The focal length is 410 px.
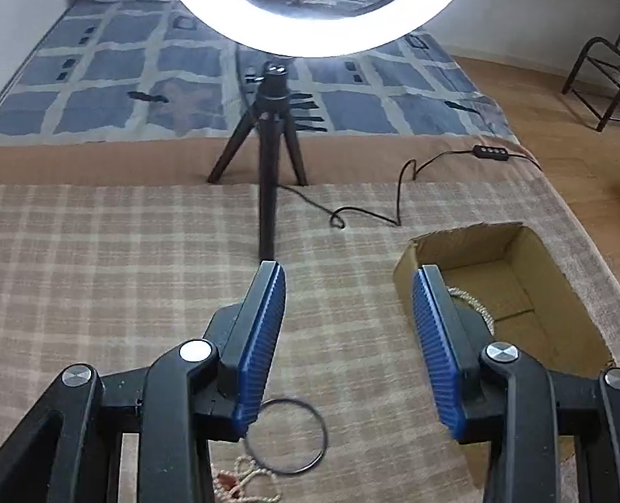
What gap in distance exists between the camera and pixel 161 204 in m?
0.45

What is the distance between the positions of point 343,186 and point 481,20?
5.179ft

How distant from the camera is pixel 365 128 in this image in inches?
24.85

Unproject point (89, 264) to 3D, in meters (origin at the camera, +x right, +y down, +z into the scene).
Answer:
(-0.232, 0.023, 0.386)

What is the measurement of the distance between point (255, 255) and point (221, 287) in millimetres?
54

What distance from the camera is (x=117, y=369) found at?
33.0 cm

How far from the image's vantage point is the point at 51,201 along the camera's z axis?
416 mm

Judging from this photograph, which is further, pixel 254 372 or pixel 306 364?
pixel 306 364

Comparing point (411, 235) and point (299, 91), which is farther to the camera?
point (299, 91)

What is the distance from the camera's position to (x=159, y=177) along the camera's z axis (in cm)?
47.2

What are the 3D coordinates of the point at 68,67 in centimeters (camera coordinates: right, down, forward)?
(-47.4, -32.2, 62.2)

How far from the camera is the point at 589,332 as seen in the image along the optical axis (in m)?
0.35

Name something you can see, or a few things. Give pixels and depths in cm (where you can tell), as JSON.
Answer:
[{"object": "black ring", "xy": [302, 442]}, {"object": "plaid blanket", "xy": [48, 283], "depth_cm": 35.9}]

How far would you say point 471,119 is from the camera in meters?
0.71

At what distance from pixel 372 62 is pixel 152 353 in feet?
2.37

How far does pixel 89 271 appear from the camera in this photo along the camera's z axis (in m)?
0.38

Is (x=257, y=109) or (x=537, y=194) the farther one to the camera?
(x=537, y=194)

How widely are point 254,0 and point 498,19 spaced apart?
5.871ft
